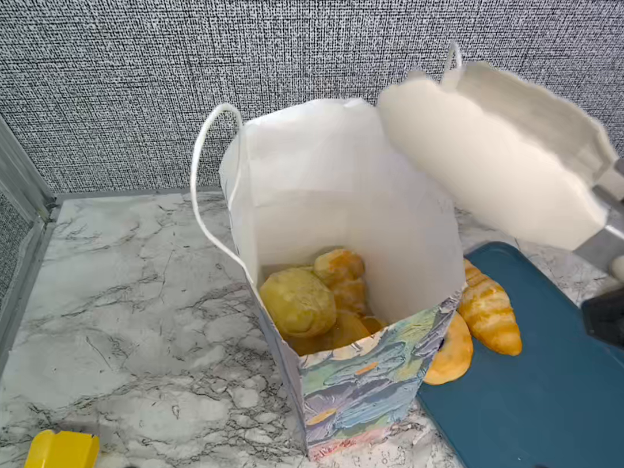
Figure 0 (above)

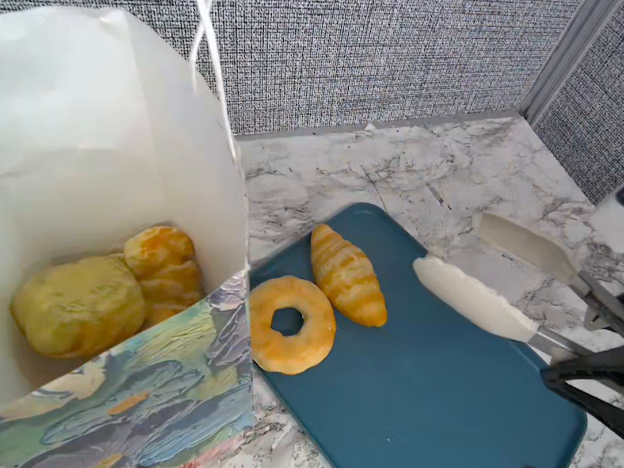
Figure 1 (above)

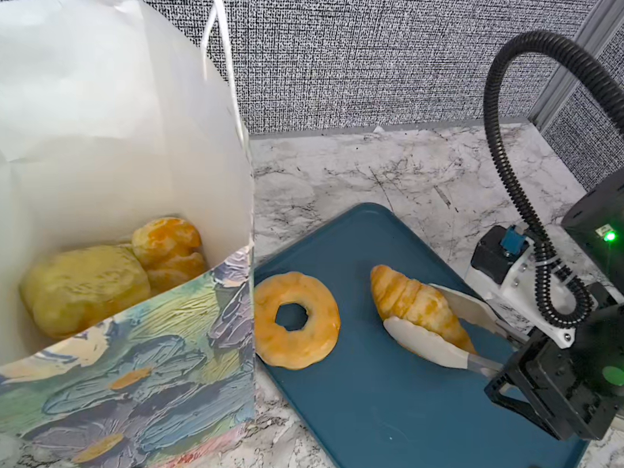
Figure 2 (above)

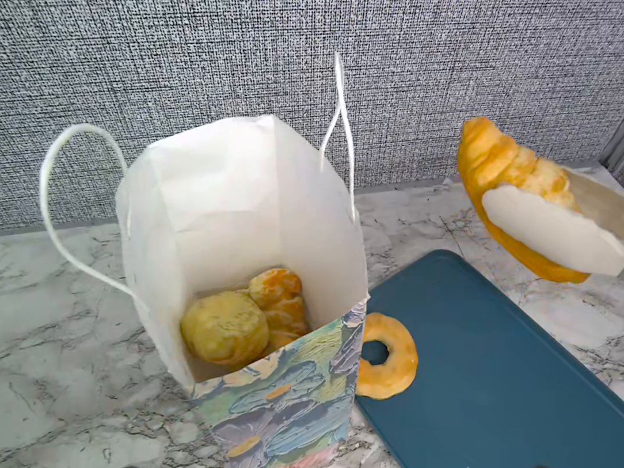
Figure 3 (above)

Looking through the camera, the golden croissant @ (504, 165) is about 26 cm away.
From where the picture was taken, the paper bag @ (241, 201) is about 40 cm away.
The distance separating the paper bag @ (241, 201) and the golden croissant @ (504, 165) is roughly 25 cm.
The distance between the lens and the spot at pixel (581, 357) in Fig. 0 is 48 cm.
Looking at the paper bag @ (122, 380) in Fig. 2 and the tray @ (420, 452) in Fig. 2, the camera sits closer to the paper bag.
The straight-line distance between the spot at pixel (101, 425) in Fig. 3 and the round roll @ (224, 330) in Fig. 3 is 24 cm.
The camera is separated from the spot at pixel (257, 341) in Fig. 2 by 39 cm.
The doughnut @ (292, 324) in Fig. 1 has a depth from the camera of 43 cm.
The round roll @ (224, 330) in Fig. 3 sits 32 cm from the camera.
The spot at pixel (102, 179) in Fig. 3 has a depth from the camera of 63 cm.
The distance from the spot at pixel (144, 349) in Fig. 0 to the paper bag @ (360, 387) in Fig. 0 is 33 cm.
